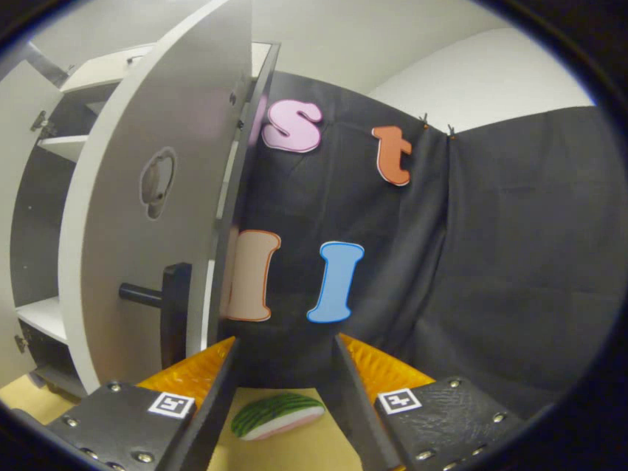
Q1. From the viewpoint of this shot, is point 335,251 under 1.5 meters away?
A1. Yes.

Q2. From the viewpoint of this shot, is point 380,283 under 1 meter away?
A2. Yes.

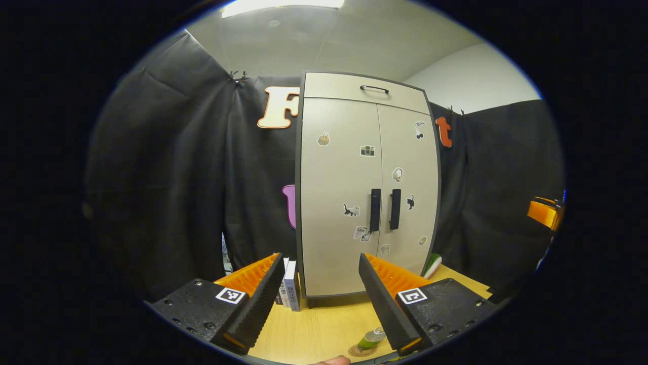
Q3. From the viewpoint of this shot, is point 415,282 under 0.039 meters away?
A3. No.

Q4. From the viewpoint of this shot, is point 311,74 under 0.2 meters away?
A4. No.

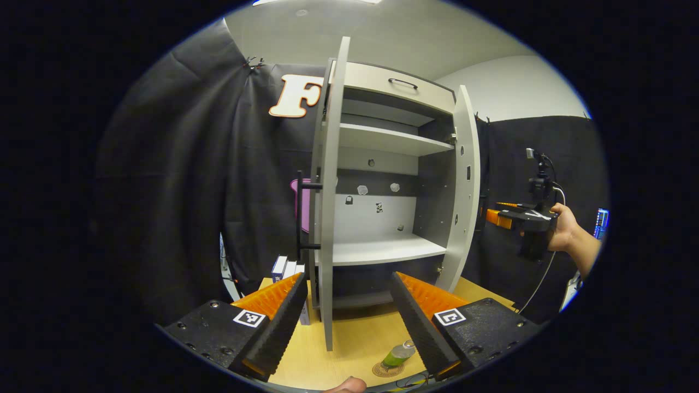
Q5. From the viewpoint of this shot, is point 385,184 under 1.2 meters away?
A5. Yes.

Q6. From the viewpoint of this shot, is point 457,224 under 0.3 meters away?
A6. No.

